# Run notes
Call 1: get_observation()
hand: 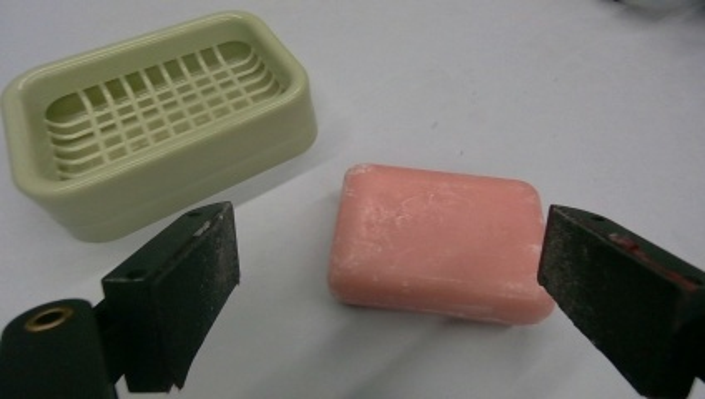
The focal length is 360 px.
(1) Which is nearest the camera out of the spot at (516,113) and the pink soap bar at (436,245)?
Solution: The pink soap bar at (436,245)
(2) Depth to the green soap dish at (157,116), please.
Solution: 17.0 cm
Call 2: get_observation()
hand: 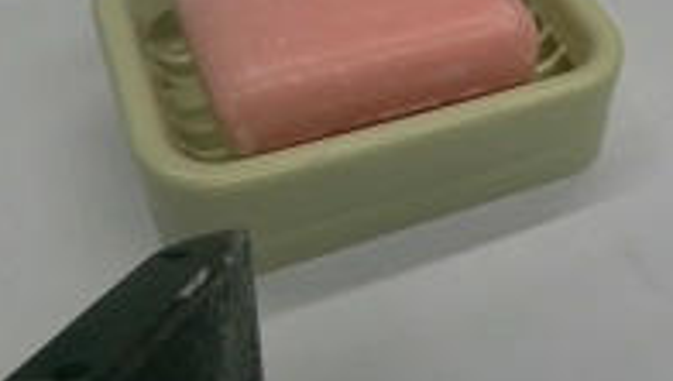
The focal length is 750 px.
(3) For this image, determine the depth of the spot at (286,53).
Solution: 16.5 cm
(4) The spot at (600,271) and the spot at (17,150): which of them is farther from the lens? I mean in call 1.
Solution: The spot at (17,150)
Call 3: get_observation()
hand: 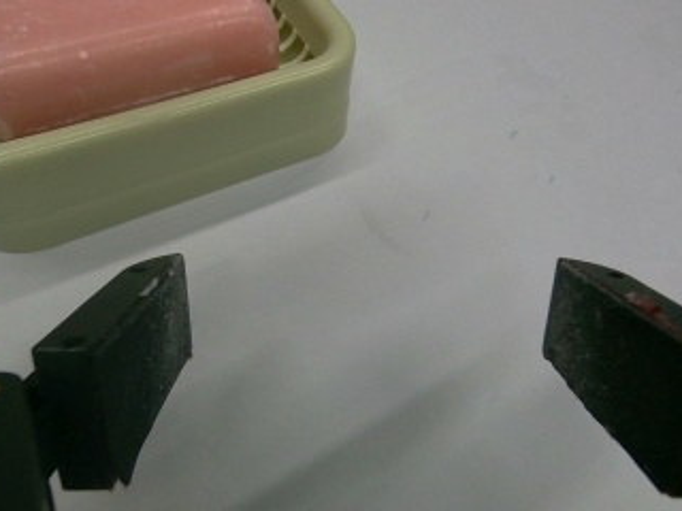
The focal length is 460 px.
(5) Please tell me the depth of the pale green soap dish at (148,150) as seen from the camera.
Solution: 11.8 cm
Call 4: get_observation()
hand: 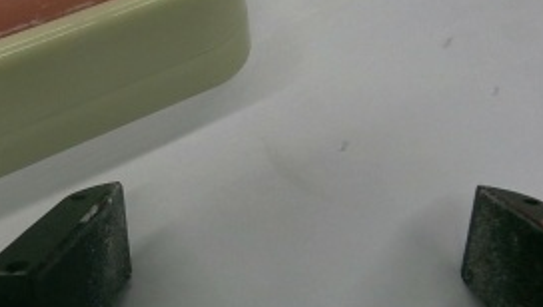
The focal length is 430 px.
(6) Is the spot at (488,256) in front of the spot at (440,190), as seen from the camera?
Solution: Yes
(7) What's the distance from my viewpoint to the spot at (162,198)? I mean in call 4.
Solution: 10.8 cm
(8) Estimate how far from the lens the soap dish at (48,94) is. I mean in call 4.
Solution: 10.0 cm
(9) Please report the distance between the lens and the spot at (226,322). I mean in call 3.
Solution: 12.2 cm
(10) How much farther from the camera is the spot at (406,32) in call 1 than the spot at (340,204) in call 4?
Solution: 13.0 cm
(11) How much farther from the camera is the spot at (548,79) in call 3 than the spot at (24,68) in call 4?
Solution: 10.0 cm
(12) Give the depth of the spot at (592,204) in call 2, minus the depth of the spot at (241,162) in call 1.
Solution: 2.9 cm
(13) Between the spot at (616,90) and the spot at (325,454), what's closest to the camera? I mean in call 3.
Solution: The spot at (325,454)
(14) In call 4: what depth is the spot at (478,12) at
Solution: 15.0 cm
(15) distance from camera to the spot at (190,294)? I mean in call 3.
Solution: 12.5 cm
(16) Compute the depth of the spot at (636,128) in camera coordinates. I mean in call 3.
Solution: 18.6 cm
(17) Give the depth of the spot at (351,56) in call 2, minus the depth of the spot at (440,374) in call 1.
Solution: 3.9 cm
